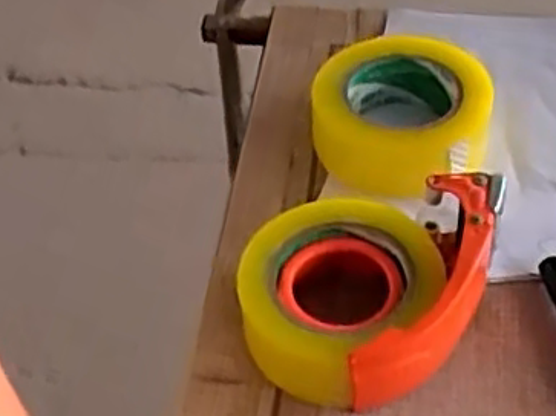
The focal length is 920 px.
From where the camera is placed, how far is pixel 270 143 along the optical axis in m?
0.659

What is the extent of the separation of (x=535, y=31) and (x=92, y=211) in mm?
1436

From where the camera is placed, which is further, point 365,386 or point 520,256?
point 520,256

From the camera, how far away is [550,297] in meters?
0.560

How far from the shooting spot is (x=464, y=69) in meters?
0.622

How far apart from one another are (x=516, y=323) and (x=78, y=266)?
5.256ft

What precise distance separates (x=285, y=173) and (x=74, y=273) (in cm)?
148.1

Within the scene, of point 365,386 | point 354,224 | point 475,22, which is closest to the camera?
point 365,386

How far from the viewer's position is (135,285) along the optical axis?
2.009m

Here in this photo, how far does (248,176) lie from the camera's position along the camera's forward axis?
645mm

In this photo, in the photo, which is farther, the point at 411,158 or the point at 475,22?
the point at 475,22

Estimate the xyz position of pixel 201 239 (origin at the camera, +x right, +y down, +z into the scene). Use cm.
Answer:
(-16.0, 6.5, 191.5)

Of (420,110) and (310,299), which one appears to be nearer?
(310,299)

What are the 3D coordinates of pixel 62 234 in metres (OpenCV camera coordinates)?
(-0.481, 0.059, 2.039)

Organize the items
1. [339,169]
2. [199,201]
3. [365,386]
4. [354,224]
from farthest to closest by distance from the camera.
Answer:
[199,201] → [339,169] → [354,224] → [365,386]

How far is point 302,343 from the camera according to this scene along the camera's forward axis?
0.504 meters

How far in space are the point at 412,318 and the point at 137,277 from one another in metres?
1.562

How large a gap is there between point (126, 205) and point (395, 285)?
1.480 meters

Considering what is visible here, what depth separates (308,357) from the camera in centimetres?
50.0

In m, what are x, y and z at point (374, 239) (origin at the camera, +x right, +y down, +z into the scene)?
(0.057, 0.018, 0.547)

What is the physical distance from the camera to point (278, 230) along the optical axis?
0.540m

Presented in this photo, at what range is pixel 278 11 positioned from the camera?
0.784 metres

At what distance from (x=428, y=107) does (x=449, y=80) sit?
0.043 metres
